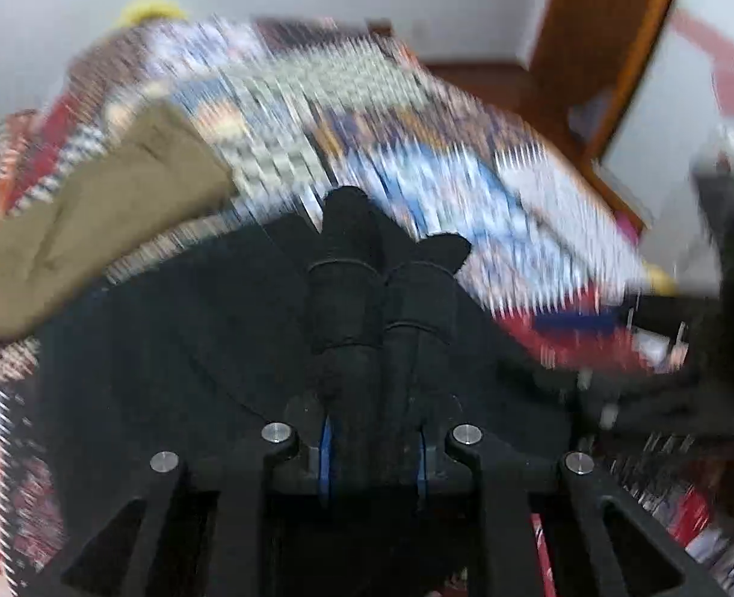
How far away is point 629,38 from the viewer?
44.78 inches

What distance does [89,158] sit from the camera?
0.993ft

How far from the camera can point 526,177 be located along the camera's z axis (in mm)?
362

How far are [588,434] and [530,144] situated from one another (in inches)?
14.52

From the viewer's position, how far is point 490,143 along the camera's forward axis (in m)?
0.385

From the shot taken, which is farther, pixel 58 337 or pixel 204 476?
pixel 58 337

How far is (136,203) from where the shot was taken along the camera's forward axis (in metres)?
0.249

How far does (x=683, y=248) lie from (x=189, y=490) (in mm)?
1166

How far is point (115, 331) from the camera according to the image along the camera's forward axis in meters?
0.180

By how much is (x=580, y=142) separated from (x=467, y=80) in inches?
26.96

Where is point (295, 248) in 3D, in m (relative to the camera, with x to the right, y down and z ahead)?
(-0.042, -0.029, 0.213)

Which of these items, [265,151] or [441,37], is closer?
[265,151]

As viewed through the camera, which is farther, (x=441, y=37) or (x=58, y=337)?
(x=441, y=37)

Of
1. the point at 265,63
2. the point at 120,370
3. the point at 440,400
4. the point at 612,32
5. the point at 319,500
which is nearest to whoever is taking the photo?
the point at 319,500

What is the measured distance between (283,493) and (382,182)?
301 mm

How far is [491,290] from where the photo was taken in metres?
0.248

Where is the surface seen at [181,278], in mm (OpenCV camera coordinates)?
(-107, -10, 195)

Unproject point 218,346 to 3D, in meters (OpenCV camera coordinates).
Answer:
(-0.072, 0.024, 0.169)

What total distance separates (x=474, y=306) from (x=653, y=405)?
11.9 cm

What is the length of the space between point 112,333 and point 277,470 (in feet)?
0.555

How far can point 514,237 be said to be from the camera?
316 millimetres

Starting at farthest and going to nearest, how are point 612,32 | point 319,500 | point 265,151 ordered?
1. point 612,32
2. point 265,151
3. point 319,500

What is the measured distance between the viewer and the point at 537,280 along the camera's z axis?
0.925 ft
